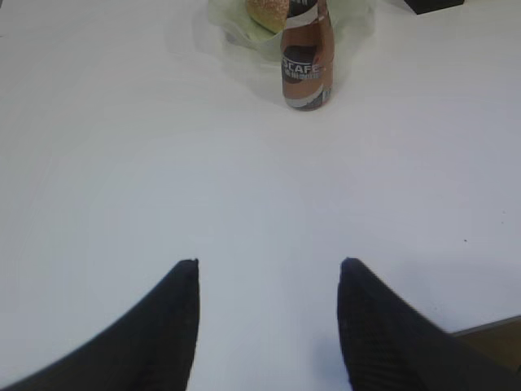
Please say if the bottle @ (308, 40) is on the left or right of the tool.
Should be right.
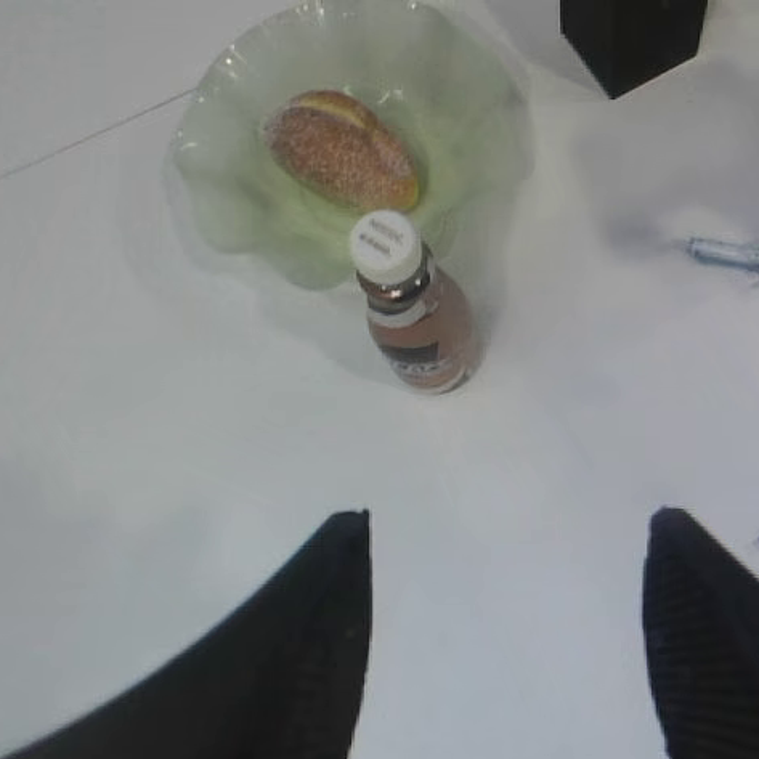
Please say if the bottle is on the left or right of the tool.
Should be left.
